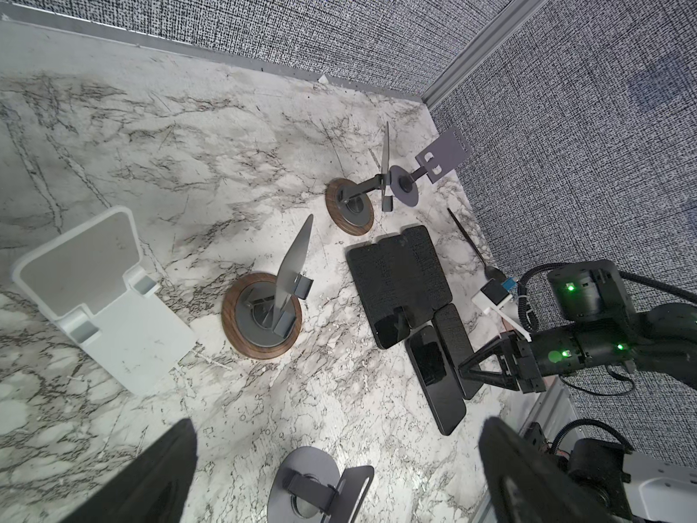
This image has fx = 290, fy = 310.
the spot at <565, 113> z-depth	25 inches.
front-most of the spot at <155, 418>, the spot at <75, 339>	The spot at <75, 339>.
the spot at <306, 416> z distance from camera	13 inches.
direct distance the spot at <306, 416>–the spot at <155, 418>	6 inches.
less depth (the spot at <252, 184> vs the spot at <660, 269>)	The spot at <252, 184>.
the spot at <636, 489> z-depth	15 inches.
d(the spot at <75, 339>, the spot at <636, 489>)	26 inches.
